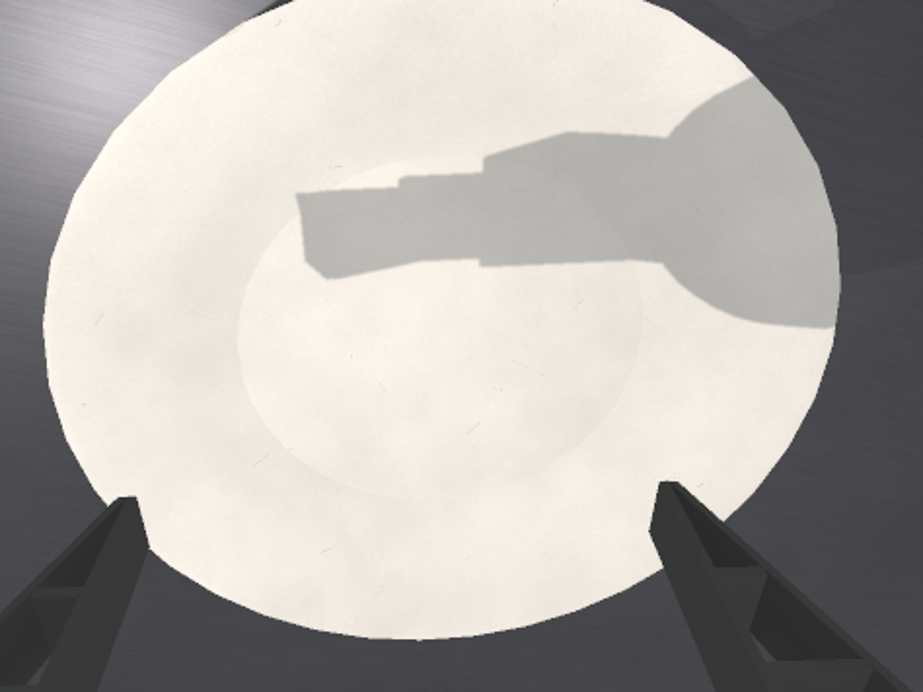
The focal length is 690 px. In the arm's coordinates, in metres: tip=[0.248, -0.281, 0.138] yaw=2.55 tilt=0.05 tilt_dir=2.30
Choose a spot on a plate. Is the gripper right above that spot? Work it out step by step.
Plate: at (441, 299)
Where the gripper would land: (380, 280)
Error right in the picture ≈ 0.018 m
Error up in the picture ≈ -0.007 m
Picture right, in the arm's axes = (cos(yaw), sin(yaw)) = (cos(2.55), sin(2.55)) = (-0.830, 0.558)
Picture up, in the arm's axes = (-sin(yaw), cos(yaw)) = (-0.558, -0.830)
Move = error right * picture right + error up * picture up = 0.018 * (-0.830, 0.558) + (-0.007) * (-0.558, -0.830) = (-0.011, 0.016) m
New position = tip + move = (0.248, -0.281) + (-0.011, 0.016) = (0.237, -0.265) m
Length of the move = sqrt((-0.011)^2 + 0.016^2) = 0.019 m
Lined up (within 0.02 m)? 0.019 < 0.02, so yes
